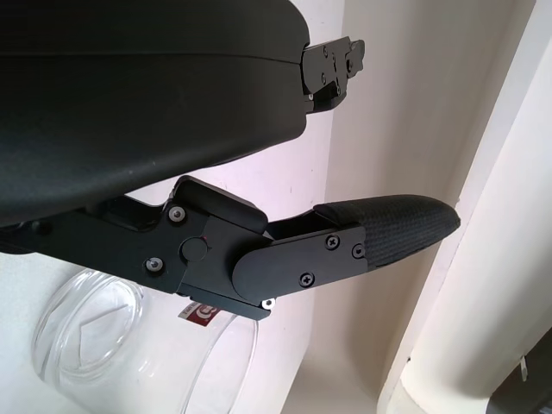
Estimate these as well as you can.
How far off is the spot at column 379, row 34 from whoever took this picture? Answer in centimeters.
47.8 centimeters
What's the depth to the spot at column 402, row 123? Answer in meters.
0.521 meters
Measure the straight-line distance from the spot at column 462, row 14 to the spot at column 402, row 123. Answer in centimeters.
15.7 centimeters
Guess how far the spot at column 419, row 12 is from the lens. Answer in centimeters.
44.9 centimeters
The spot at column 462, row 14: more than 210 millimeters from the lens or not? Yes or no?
yes
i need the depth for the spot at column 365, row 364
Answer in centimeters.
89.4 centimeters
